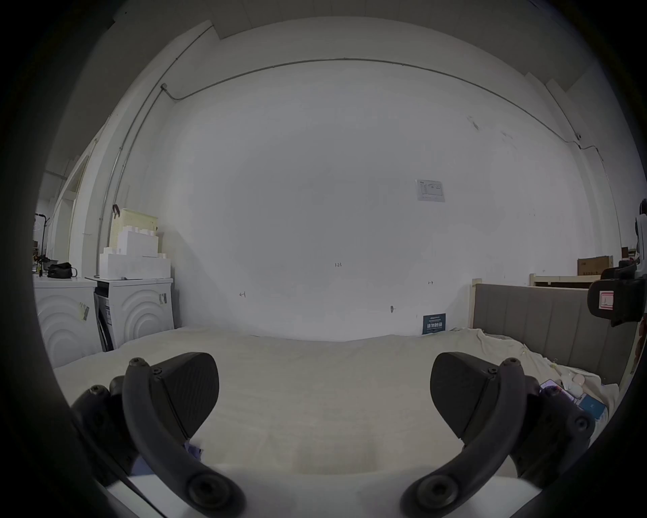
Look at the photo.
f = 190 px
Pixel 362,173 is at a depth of 119.3 cm.
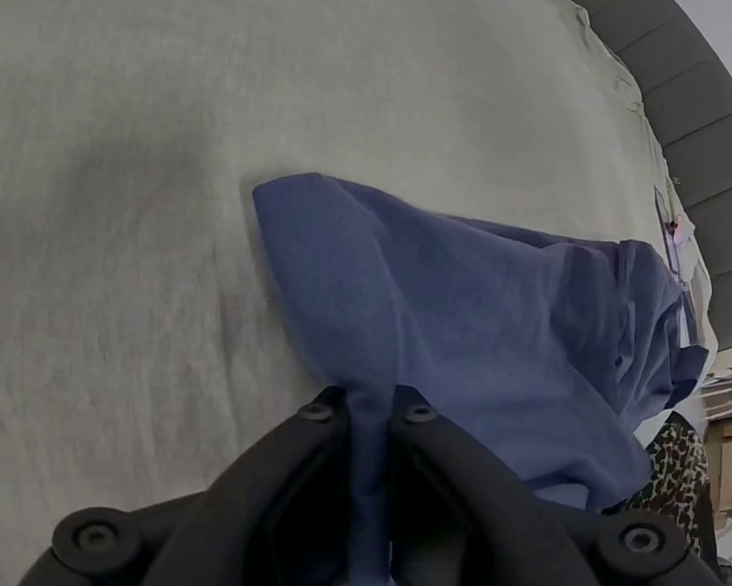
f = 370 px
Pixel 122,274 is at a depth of 9.2 cm.
